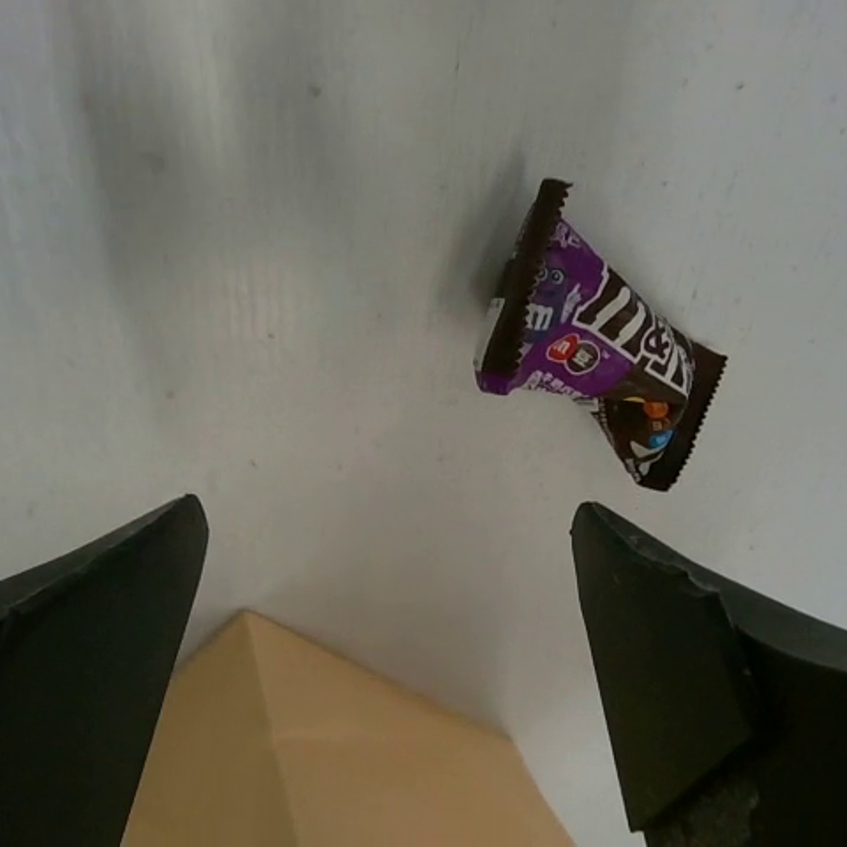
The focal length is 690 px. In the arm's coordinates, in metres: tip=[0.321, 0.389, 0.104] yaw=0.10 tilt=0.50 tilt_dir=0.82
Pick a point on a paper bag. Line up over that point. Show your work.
Paper bag: at (284, 745)
Spot straight below the gripper: (295, 353)
Offset right in the picture ≈ -0.026 m
Offset up in the picture ≈ -0.111 m
Picture right, in the arm's axes = (cos(yaw), sin(yaw)) = (cos(0.10), sin(0.10)) = (0.995, 0.100)
Picture up, in the arm's axes = (-sin(yaw), cos(yaw)) = (-0.100, 0.995)
Move = offset right * picture right + offset up * picture up = -0.026 * (0.995, 0.100) + (-0.111) * (-0.100, 0.995) = (-0.015, -0.113) m
Target = tip + move = (0.321, 0.389) + (-0.015, -0.113) = (0.306, 0.276) m
Distance to move = sqrt((-0.015)^2 + (-0.113)^2) = 0.114 m
Lined up to begin with (within 0.02 m)? 0.114 >= 0.02, so no
